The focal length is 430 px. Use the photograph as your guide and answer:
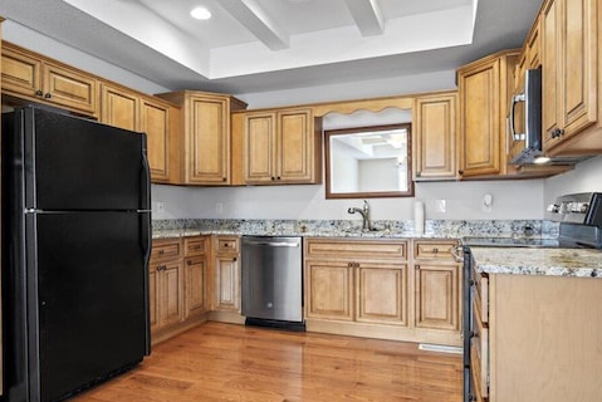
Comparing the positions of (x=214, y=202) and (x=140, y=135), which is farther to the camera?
(x=214, y=202)

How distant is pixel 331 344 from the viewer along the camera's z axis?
3475mm

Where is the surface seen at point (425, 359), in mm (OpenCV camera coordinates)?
(905, 1161, 3115)

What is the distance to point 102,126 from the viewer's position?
104 inches

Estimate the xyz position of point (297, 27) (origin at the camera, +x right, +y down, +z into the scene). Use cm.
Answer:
(-3, -147, 370)

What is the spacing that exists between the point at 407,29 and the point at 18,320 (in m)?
3.34

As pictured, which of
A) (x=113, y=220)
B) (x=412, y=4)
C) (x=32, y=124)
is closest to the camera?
(x=32, y=124)

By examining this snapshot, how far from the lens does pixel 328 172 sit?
438 cm

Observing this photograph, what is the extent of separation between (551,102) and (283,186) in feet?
9.59

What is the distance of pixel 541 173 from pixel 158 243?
300 cm

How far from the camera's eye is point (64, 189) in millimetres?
2371

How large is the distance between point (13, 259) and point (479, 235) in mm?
3487

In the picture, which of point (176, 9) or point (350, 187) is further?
point (350, 187)

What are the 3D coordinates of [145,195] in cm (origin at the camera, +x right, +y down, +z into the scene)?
(-110, -4, 299)

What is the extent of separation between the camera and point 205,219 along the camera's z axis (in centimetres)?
477

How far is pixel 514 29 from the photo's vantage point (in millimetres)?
3052

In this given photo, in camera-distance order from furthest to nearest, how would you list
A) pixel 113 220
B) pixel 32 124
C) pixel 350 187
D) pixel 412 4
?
pixel 350 187 > pixel 412 4 > pixel 113 220 > pixel 32 124

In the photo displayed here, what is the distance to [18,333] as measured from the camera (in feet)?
7.32

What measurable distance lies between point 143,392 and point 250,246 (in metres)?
1.73

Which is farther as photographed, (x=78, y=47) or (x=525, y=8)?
(x=78, y=47)

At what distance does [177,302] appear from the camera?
12.1 ft

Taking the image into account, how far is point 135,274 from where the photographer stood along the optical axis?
2.86 meters

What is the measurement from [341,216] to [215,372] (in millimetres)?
2024
